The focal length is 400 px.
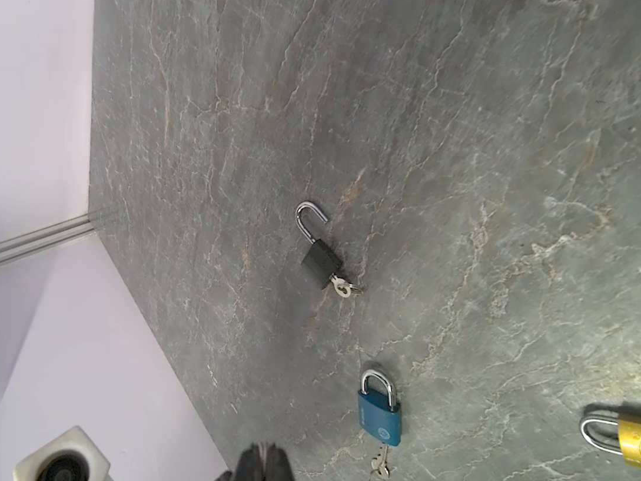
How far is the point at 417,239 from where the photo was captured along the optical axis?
10.95 inches

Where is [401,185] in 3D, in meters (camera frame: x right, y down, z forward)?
(0.051, -0.034, 0.272)

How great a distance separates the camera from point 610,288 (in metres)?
0.22

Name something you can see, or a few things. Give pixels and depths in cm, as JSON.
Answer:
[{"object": "desk", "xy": [548, 85], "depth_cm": 20.5}]

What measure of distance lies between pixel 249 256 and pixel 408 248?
190mm

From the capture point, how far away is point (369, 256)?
12.20 inches

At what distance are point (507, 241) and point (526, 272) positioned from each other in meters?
0.02

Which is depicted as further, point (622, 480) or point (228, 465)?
point (228, 465)

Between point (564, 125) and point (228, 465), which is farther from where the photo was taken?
point (228, 465)

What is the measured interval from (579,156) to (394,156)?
0.319 feet

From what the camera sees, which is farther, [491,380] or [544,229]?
[491,380]

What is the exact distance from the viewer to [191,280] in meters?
0.54

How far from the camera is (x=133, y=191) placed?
0.57 meters

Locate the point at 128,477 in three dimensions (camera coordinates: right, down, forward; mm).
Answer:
(-331, 381, 637)

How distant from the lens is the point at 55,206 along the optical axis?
73.6 cm

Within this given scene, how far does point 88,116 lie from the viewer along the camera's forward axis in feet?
2.06

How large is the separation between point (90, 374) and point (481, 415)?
0.68 metres

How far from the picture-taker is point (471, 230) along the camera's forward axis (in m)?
0.25
